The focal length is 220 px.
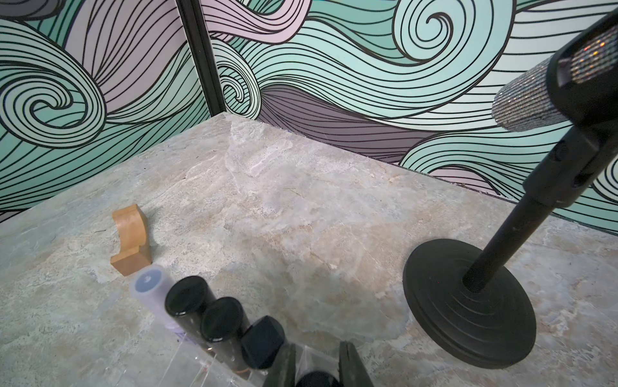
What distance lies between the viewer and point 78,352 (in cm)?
17.1

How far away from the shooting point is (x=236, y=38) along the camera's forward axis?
41.2cm

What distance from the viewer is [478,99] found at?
0.293 m

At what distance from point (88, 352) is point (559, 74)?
0.341 m

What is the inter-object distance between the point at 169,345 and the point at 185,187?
0.551ft

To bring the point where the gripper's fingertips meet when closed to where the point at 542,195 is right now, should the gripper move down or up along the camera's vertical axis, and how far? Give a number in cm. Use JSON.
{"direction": "up", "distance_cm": 4.8}

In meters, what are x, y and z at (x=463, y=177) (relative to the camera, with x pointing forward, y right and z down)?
(0.336, 0.231, -0.020)

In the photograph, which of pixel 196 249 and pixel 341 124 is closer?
pixel 196 249

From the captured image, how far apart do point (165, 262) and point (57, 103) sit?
1.006ft

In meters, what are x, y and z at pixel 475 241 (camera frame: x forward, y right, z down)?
(0.240, 0.178, 0.052)

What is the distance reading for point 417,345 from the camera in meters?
0.177

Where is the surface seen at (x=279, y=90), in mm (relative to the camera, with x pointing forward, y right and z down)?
(429, -70, -186)

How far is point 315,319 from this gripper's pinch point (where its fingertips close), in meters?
0.107

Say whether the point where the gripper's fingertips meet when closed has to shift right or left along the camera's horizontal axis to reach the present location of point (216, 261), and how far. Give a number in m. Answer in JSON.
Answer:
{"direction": "left", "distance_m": 0.100}

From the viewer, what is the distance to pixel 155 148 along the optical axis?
320 millimetres

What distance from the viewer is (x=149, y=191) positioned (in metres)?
0.273

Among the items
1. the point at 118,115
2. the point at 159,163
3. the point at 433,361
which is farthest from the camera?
the point at 118,115

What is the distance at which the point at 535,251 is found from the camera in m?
0.231

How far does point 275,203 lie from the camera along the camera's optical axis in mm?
266

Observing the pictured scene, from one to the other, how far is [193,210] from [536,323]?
1.162 feet

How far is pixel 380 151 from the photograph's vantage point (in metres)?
0.379

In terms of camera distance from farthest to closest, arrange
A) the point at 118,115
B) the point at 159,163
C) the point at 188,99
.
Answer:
the point at 188,99 → the point at 118,115 → the point at 159,163

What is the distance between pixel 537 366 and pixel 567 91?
0.195m

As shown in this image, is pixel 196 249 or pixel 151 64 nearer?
pixel 196 249

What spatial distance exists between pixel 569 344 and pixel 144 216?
41.8 centimetres

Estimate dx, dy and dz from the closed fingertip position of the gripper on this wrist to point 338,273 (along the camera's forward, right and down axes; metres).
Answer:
(0.118, 0.023, 0.025)

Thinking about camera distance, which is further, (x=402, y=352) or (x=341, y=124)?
(x=341, y=124)
